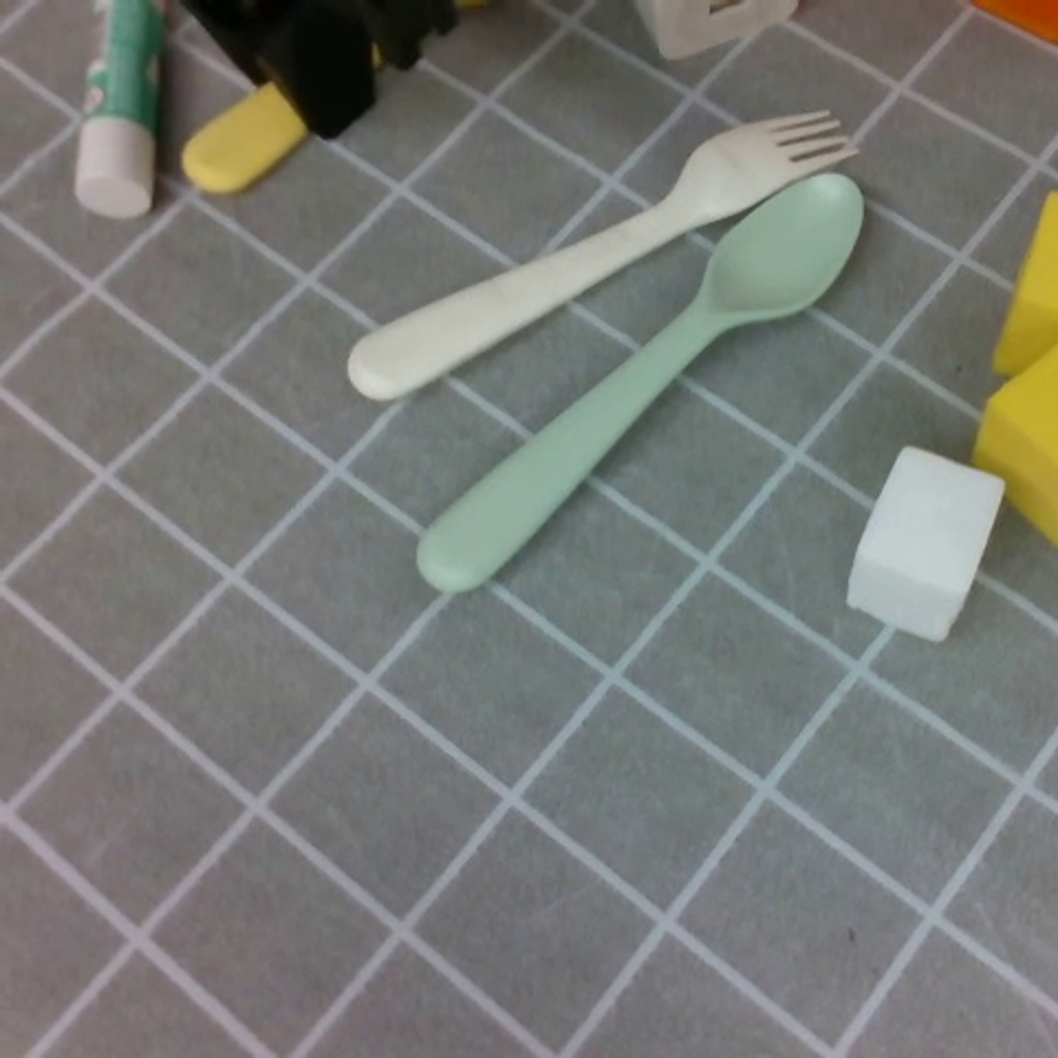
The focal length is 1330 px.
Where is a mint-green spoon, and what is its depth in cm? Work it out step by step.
Position in the image: (776, 263)
Endpoints: (441, 590), (855, 185)
Apparent size = √((855 − 441)² + (590 − 185)²) = 579 px
Real size ≈ 16.2 cm
Distance = focal length × real size / apparent size = 1330 × 16.2 / 579 = 37.2 cm
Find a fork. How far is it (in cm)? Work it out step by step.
Position in the image: (757, 159)
Endpoints: (350, 378), (832, 120)
Apparent size = √((832 − 350)² + (378 − 120)²) = 547 px
Real size ≈ 16.1 cm
Distance = focal length × real size / apparent size = 1330 × 16.1 / 547 = 39.1 cm
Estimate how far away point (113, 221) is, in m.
0.395
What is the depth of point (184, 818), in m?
0.330
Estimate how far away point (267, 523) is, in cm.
35.8
